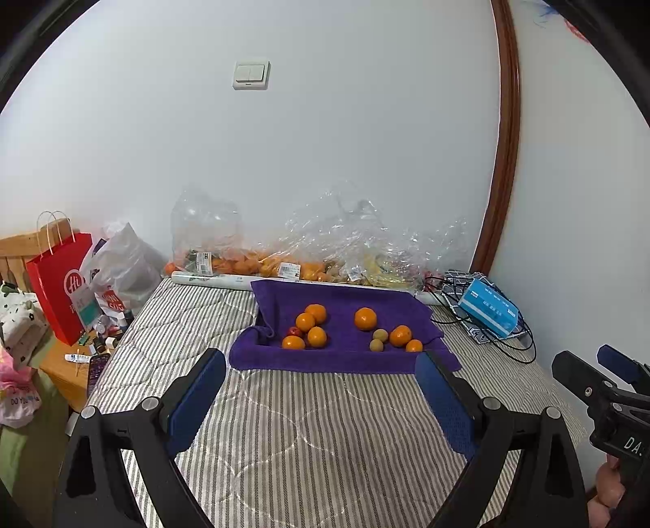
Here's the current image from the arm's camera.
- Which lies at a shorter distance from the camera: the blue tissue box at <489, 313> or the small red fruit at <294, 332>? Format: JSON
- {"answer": "small red fruit"}
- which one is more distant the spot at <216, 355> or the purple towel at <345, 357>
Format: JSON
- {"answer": "purple towel at <345, 357>"}
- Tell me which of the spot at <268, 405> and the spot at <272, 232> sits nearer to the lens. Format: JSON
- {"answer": "spot at <268, 405>"}
